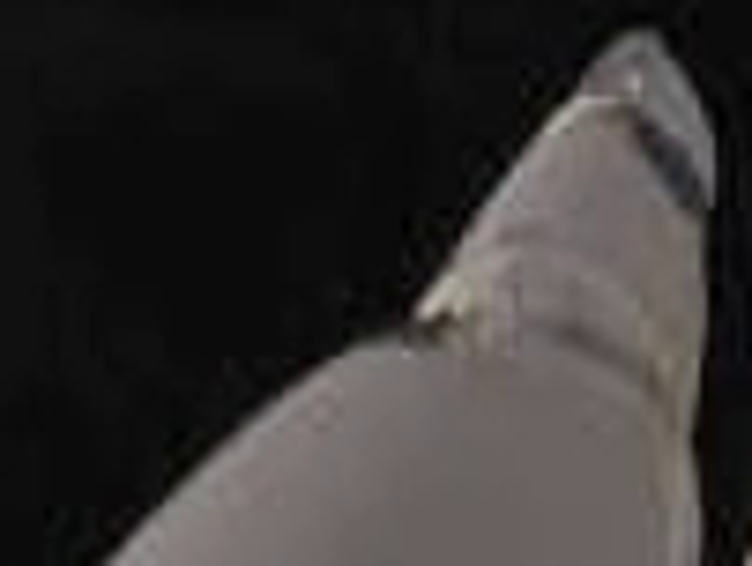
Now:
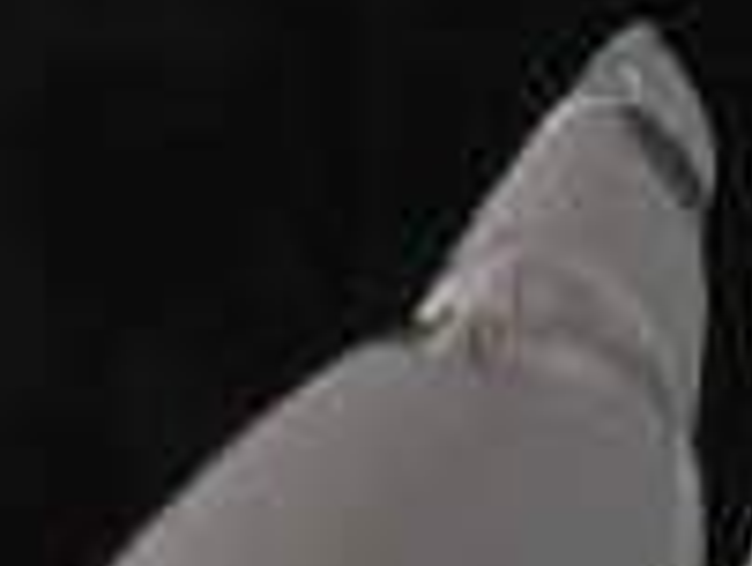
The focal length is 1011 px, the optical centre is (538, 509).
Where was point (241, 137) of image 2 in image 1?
[294, 160]
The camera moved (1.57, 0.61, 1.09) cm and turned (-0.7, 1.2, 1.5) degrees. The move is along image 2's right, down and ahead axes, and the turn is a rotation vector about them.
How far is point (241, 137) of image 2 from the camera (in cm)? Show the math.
In image 1: (294, 160)
Lens distortion: too large to triangulate
Depth by eye: about 70.1 cm
